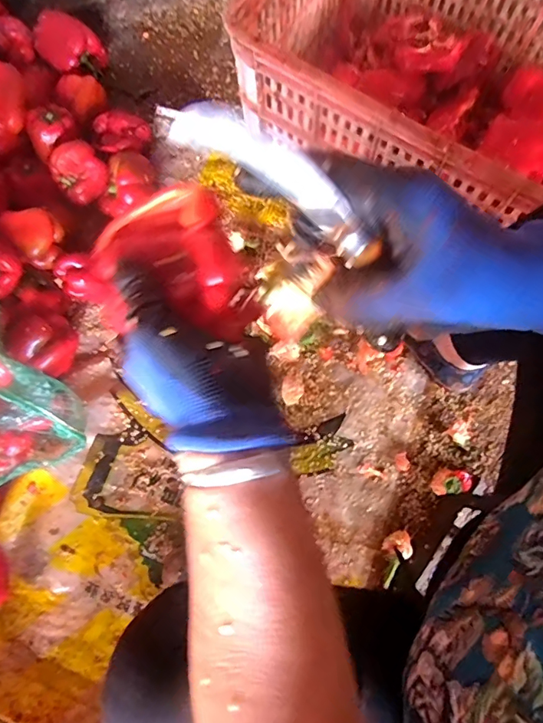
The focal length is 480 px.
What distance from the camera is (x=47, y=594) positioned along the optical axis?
661 mm

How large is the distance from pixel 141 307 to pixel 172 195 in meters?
0.083

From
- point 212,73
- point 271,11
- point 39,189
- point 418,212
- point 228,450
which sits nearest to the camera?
point 418,212

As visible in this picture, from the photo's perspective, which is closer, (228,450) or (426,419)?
(228,450)

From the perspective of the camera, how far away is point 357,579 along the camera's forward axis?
673 mm

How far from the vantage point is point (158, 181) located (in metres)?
0.810

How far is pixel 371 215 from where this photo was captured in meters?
0.222

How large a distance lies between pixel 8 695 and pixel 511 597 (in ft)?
2.206

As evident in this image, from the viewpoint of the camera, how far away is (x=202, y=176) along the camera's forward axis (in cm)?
83.1

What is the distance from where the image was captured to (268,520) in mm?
246

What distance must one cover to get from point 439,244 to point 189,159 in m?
0.722

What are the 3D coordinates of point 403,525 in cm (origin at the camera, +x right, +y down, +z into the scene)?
(19.1, 23.9, 69.8)

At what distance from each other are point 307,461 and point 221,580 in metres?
0.473

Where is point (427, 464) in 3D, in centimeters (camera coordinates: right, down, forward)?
(23.2, 15.3, 71.3)

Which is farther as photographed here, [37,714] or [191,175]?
[191,175]

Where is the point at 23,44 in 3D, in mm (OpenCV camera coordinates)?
(-414, -528, 803)

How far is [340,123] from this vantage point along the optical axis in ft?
1.899

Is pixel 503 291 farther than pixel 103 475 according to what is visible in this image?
No

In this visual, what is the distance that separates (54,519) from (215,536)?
52.4cm

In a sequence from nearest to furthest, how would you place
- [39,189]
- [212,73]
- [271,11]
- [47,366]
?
[271,11] < [47,366] < [39,189] < [212,73]

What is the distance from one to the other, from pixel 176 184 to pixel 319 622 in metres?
0.742

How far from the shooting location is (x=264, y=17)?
604mm

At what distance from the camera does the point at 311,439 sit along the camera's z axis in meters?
0.708
